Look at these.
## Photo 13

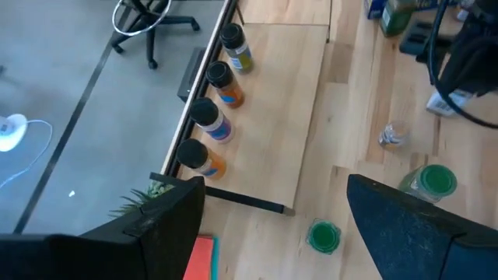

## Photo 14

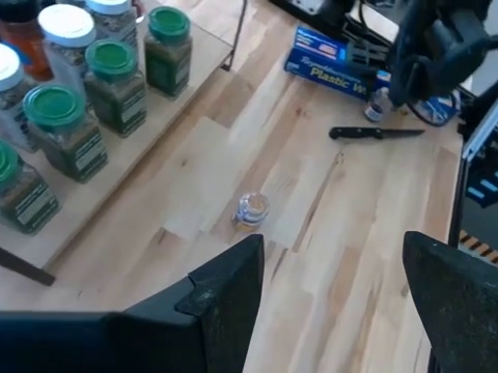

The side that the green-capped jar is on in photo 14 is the left.
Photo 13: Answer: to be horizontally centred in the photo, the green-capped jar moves left.
